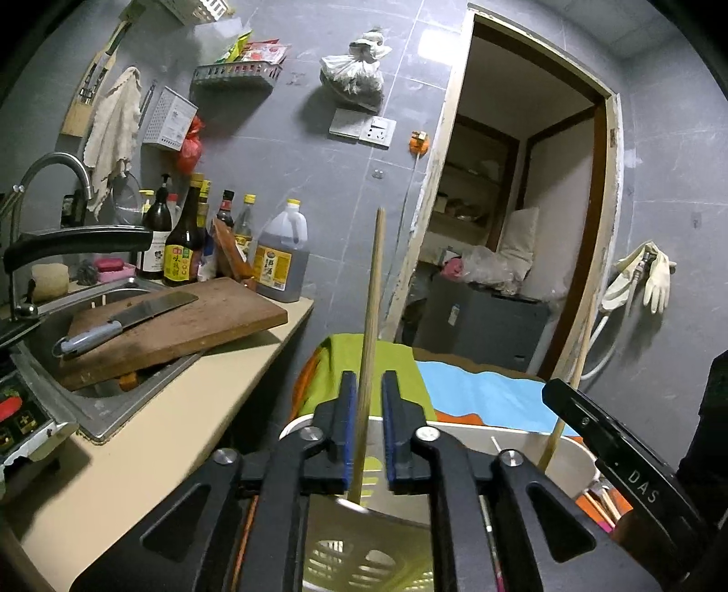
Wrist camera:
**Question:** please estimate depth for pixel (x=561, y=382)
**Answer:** 13.6 centimetres

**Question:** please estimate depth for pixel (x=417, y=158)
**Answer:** 67.6 centimetres

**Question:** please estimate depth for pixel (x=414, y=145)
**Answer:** 65.6 centimetres

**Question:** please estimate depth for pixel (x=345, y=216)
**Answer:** 71.4 centimetres

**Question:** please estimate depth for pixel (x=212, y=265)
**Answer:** 58.8 centimetres

